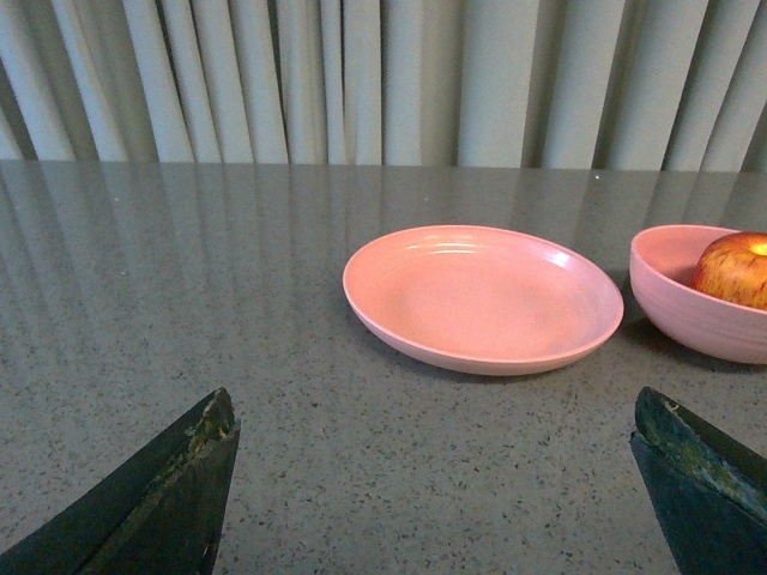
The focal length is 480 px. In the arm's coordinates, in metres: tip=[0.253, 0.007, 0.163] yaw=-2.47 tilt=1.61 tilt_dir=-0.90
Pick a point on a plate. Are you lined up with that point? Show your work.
Plate: pixel (479, 301)
Spot straight below the gripper: below the picture
Offset right in the picture ≈ 0.065 m
Offset up in the picture ≈ 0.230 m
Picture right, in the arm's axes = (cos(yaw), sin(yaw)) = (cos(-2.47), sin(-2.47)) = (-0.783, -0.622)
Picture up, in the arm's axes = (-sin(yaw), cos(yaw)) = (0.622, -0.783)
Move = offset right × picture right + offset up × picture up = 0.065 × (-0.783, -0.622) + 0.230 × (0.622, -0.783) = (0.092, -0.221) m
Target = tip + move = (0.253, 0.007) + (0.092, -0.221) = (0.345, -0.214) m
Distance to move = √(0.092² + (-0.221)²) = 0.239 m
Lined up (within 0.02 m)? 0.239 ≥ 0.02, so no
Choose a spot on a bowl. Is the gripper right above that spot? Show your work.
Bowl: pixel (701, 316)
Spot straight below the gripper: below the picture
Offset right in the picture ≈ 0.171 m
Offset up in the picture ≈ 0.149 m
Picture right, in the arm's axes = (cos(yaw), sin(yaw)) = (cos(-2.47), sin(-2.47)) = (-0.783, -0.622)
Picture up, in the arm's axes = (-sin(yaw), cos(yaw)) = (0.622, -0.783)
Move = offset right × picture right + offset up × picture up = 0.171 × (-0.783, -0.622) + 0.149 × (0.622, -0.783) = (-0.041, -0.223) m
Target = tip + move = (0.253, 0.007) + (-0.041, -0.223) = (0.212, -0.216) m
Distance to move = √((-0.041)² + (-0.223)²) = 0.227 m
Lined up (within 0.02 m)? 0.227 ≥ 0.02, so no
